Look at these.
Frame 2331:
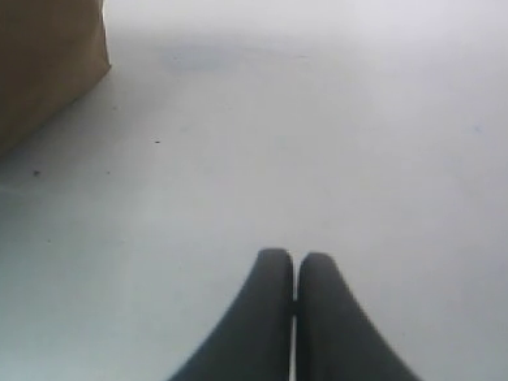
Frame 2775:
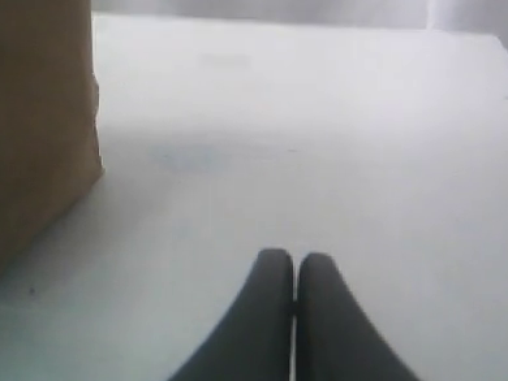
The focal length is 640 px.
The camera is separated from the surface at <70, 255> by 42.1 cm.
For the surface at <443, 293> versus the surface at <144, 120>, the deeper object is the surface at <144, 120>.
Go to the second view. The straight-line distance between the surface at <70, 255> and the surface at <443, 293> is 23.1 cm.
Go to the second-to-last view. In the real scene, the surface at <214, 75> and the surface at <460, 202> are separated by 19.7 cm, point to point.
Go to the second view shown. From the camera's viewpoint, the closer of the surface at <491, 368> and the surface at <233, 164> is the surface at <491, 368>.
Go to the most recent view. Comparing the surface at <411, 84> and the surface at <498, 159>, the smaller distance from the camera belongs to the surface at <498, 159>.
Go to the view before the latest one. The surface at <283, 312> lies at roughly 9.5 cm from the camera.
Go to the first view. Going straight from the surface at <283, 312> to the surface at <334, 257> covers 23.4 cm.
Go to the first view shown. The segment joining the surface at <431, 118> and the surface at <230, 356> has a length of 36.0 cm.
